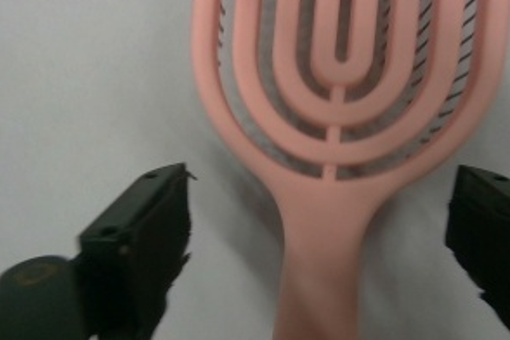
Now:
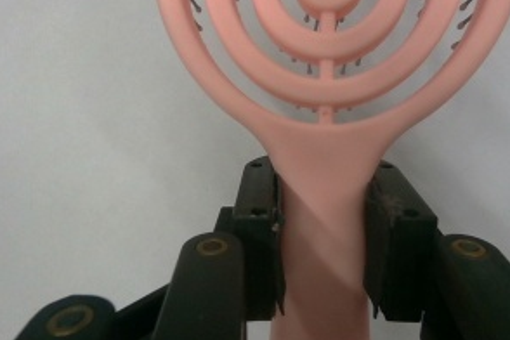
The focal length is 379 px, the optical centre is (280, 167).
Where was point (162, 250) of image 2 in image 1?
hidden
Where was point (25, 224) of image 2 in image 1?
out of view
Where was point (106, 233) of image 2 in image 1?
[93, 171]
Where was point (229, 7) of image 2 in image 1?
moved
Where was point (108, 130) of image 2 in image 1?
[92, 41]
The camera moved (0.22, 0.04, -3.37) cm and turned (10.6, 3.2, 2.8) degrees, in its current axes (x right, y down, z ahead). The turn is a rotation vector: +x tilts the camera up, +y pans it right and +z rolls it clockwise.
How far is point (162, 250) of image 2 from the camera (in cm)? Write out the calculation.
Same point in image 1: hidden, so can't triangulate
Depth ≈ 15.0 cm
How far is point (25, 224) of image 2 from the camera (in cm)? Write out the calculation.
Same point in image 1: out of view, so can't triangulate
Depth ≈ 15.2 cm
